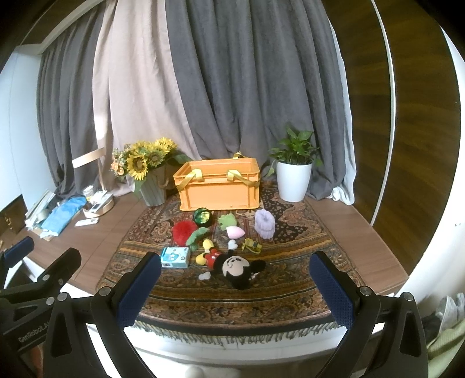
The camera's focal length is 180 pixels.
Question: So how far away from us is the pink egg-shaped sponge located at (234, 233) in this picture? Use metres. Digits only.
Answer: 0.490

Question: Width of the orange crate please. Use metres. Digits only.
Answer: 0.283

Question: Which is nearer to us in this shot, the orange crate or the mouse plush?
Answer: mouse plush

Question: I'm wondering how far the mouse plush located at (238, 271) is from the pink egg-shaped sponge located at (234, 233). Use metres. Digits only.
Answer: 0.156

